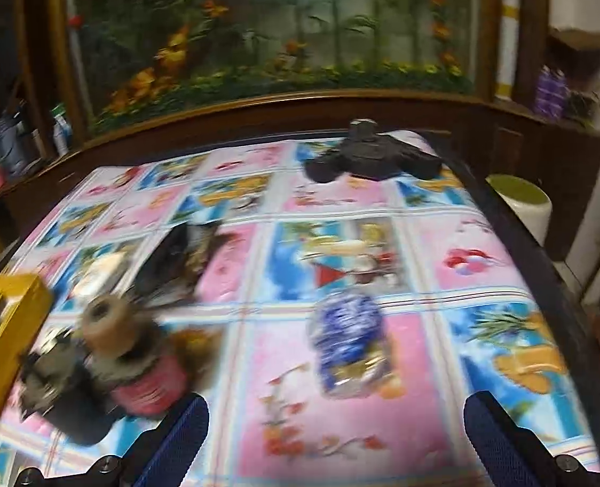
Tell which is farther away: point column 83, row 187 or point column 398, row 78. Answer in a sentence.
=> Point column 398, row 78 is the more distant one.
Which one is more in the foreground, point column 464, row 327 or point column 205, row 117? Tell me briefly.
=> Going with point column 464, row 327.
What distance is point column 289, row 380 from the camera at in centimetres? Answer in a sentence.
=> It's about 21.1 cm away.
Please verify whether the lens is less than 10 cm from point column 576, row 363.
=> No.
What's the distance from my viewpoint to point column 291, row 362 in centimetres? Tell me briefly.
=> 22.3 cm.
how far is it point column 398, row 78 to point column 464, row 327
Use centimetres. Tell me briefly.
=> Just about 122.9 cm.
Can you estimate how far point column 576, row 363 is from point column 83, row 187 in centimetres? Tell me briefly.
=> Close to 84.1 cm.
